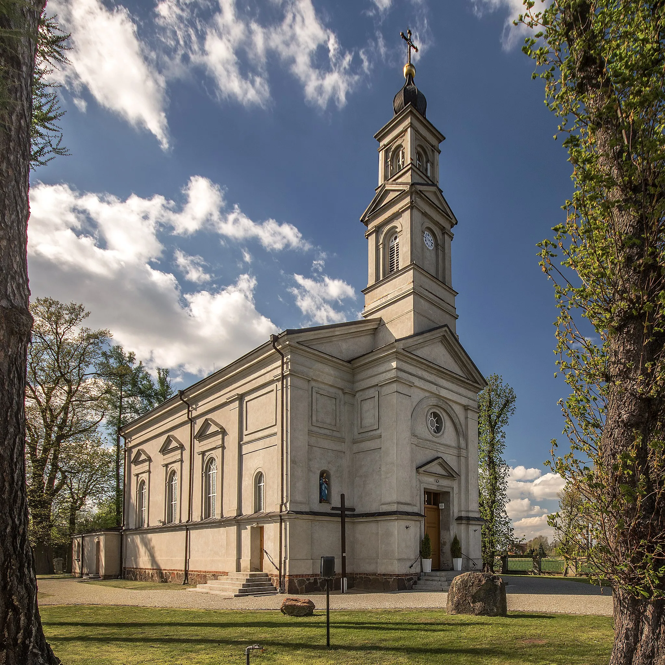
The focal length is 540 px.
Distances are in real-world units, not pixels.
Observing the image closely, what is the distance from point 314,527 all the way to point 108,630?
9617 mm

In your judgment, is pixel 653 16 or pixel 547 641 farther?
pixel 547 641

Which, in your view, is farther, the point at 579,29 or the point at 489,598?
the point at 489,598

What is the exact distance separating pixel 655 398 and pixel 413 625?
711 centimetres

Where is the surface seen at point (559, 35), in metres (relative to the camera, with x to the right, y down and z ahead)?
(2.99, -3.91, 7.08)

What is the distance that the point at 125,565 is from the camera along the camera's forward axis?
31.1 meters

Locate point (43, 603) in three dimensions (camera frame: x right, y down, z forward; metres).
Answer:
(-8.82, 8.29, 16.44)

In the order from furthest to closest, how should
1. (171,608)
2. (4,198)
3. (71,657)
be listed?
(171,608), (71,657), (4,198)

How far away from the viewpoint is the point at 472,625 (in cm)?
1047

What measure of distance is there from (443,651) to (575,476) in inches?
153

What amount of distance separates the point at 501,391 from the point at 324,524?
16971mm

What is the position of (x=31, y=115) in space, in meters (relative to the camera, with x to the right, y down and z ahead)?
(-3.74, -2.70, 6.70)

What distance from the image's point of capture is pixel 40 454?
3100 centimetres

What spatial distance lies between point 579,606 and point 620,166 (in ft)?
39.8

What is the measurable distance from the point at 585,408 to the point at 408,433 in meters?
14.5

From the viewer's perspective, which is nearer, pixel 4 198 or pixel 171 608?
pixel 4 198

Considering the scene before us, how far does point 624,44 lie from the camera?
663 cm

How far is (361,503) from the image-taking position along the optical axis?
21.1 m

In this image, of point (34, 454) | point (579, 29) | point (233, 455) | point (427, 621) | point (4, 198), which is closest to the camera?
point (4, 198)

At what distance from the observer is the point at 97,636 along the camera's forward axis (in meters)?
10.2

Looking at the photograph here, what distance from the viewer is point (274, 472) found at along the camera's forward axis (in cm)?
2030

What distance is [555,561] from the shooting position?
33812 millimetres

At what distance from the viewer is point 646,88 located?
635 centimetres
